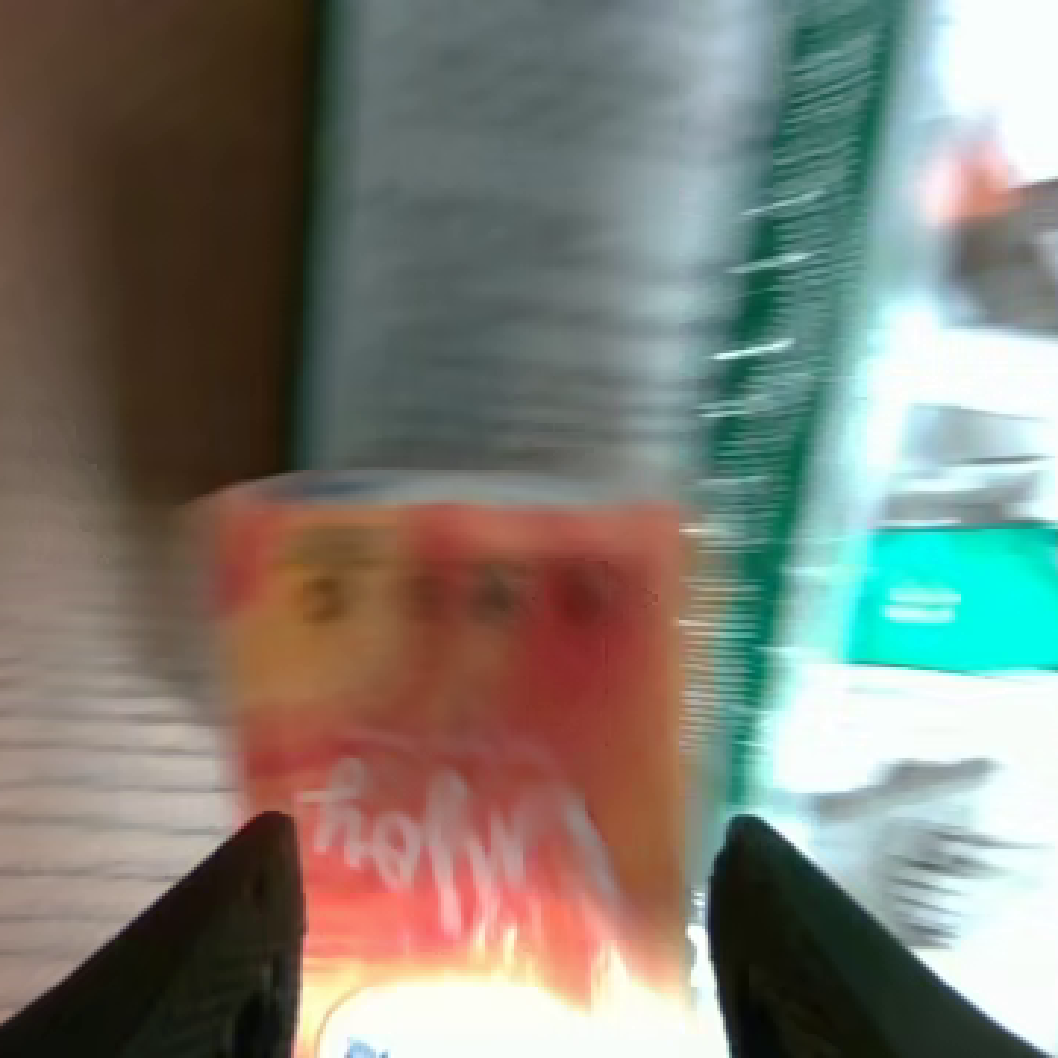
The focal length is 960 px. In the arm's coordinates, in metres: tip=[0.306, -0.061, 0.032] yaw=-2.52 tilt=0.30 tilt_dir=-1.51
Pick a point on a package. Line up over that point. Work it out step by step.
Package: pixel (448, 603)
Spot straight below the gripper: (483, 858)
Gap right in the image ~ -0.003 m
Gap up in the image ~ 0.027 m
Image right, in the arm's axes = (cos(yaw), sin(yaw)) = (cos(-2.52), sin(-2.52)) = (-0.813, -0.582)
Image up, in the arm's axes = (-sin(yaw), cos(yaw)) = (0.582, -0.813)
Move = gap right * image right + gap up * image up = -0.003 * (-0.813, -0.582) + 0.027 * (0.582, -0.813) = (0.018, -0.020) m
Goal = tip + move = (0.306, -0.061) + (0.018, -0.020) = (0.324, -0.081) m
Length of the move = sqrt(0.018**2 + (-0.020)**2) = 0.027 m
Already lined up (within 0.02 m)? 0.027 >= 0.02, so no
